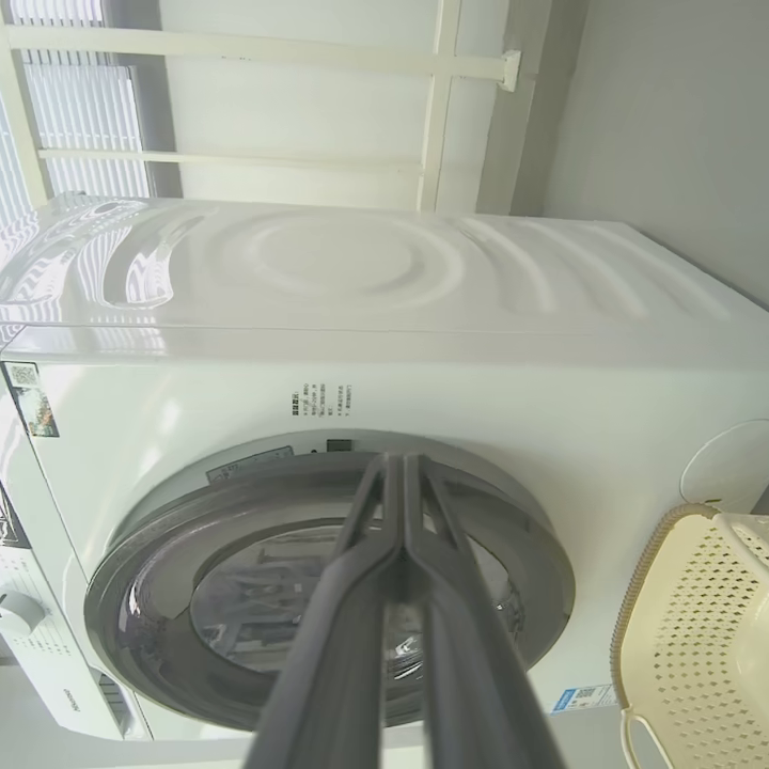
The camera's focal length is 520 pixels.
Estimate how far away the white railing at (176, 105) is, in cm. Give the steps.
Real size ≈ 93.9 cm
Endpoints: (4, 105), (448, 105)
Size in pixels = 448 - 4 = 444 px
Depth = focal length * real size / size in pixels = 520 * 93.9 / 444 = 110.0 cm
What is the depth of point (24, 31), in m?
1.021
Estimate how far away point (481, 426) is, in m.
0.446
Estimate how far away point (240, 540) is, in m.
0.471
